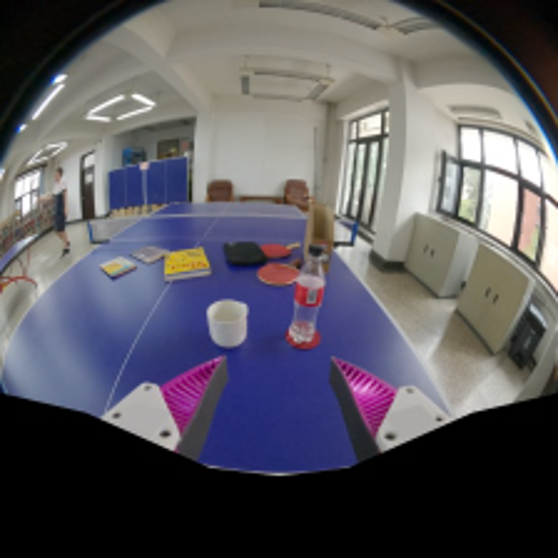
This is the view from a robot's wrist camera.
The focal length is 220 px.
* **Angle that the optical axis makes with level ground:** 28°
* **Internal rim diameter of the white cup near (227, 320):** 8 centimeters
